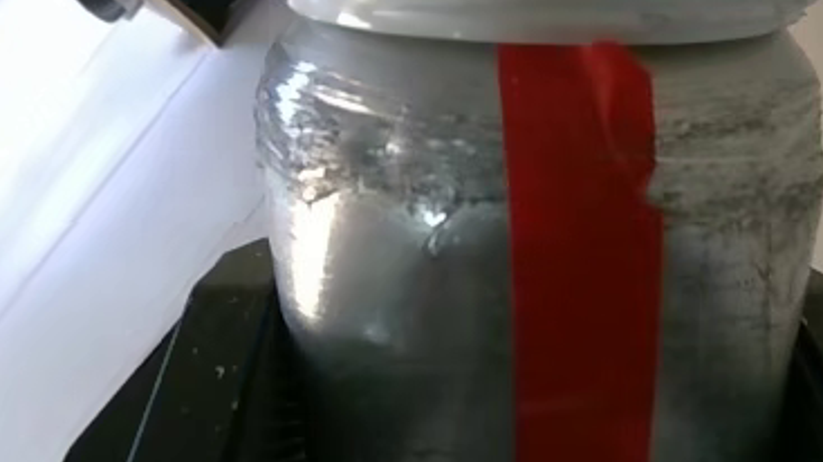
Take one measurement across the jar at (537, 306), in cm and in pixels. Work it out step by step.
Actual size ~ 4.0 cm
Opposite edges: (283, 306), (799, 306)
Size in the image = 799 - 283 = 516 px
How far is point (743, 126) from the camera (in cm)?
6.1
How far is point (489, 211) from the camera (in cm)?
6.0
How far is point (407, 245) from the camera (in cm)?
6.2
